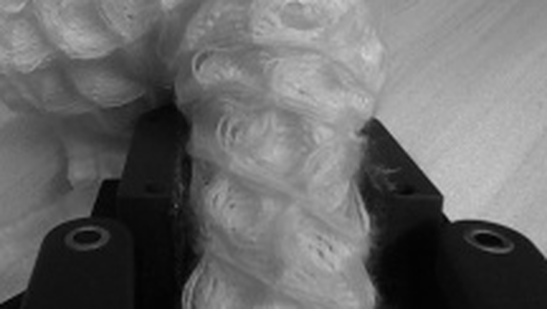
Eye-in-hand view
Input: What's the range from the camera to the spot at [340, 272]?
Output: approximately 7 cm
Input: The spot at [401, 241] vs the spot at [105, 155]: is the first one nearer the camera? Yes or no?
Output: yes
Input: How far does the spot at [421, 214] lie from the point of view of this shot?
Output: approximately 7 cm
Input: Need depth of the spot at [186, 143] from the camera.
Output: approximately 8 cm
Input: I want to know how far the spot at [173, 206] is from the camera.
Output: approximately 7 cm
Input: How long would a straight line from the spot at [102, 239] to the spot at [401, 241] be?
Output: approximately 4 cm
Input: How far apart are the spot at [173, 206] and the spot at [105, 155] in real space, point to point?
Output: approximately 3 cm
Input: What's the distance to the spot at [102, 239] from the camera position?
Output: approximately 7 cm
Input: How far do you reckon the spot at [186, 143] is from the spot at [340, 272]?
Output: approximately 3 cm
